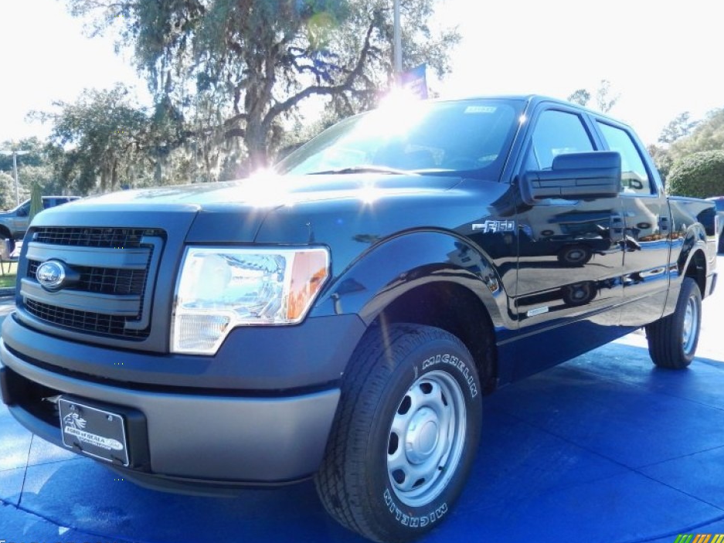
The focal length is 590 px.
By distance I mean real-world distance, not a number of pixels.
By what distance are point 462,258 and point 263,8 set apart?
14821 mm

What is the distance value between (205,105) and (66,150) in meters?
4.86

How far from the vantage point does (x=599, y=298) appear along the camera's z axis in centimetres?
350

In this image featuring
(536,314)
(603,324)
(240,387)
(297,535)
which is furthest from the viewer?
(603,324)

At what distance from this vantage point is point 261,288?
1871 millimetres

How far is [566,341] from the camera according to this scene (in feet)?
11.0

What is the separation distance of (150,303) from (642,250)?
3.24m

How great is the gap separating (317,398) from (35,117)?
19903 mm

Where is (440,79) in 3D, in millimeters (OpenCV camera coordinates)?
(2525, -6221, 19206)

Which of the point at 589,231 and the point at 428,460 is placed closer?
the point at 428,460

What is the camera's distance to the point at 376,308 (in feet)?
6.75

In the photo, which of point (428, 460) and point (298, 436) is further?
point (428, 460)

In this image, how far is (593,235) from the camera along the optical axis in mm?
3339

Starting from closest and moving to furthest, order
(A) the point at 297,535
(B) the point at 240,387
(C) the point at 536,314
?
1. (B) the point at 240,387
2. (A) the point at 297,535
3. (C) the point at 536,314

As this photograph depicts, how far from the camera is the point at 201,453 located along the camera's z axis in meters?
1.87

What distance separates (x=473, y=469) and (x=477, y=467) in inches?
1.4

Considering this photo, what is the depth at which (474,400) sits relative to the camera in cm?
254

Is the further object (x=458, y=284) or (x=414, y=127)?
(x=414, y=127)

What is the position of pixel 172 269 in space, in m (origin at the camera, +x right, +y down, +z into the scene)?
(-0.61, 0.00, 1.90)

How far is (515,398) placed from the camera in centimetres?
417

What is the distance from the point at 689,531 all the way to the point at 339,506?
4.97 ft

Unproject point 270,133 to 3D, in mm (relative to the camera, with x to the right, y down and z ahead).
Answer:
(-3015, -4574, 19577)

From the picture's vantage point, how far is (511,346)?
9.35 ft
